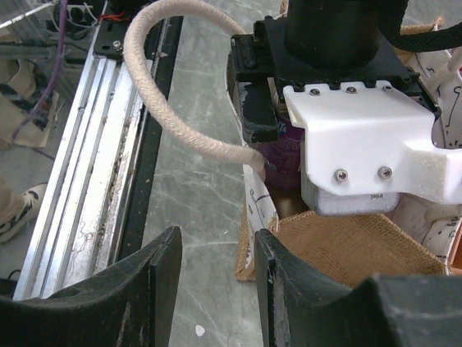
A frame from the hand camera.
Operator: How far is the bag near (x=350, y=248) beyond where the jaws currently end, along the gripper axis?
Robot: Roughly 4.2 cm
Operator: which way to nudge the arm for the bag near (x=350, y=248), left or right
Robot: Right
